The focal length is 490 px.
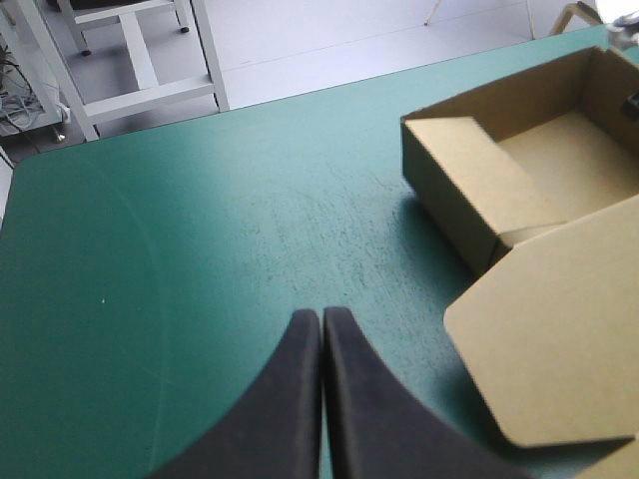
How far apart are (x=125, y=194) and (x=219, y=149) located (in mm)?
152

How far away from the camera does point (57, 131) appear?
224.8 cm

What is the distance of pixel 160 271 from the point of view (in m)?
0.597

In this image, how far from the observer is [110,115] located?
2131 mm

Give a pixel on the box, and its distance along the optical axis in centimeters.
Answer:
[500, 190], 51.5 centimeters

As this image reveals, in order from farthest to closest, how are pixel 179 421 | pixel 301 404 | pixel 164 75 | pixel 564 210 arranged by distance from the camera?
pixel 164 75 > pixel 564 210 > pixel 179 421 > pixel 301 404

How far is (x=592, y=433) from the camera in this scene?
344 mm

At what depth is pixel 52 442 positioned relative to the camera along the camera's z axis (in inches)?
18.23

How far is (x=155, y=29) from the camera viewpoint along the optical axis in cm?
299.0

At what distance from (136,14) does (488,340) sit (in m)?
3.023

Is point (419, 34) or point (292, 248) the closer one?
point (292, 248)

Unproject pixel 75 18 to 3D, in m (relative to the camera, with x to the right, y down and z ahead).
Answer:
(-1.322, -1.085, 2.748)

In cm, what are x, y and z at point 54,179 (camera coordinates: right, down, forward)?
(-38.7, -5.3, 73.8)

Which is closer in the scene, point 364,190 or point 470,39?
point 364,190

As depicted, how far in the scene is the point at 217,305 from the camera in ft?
1.823

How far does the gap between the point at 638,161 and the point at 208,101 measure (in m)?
2.032

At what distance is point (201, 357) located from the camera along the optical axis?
0.512 metres

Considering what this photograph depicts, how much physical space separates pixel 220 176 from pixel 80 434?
14.57 inches
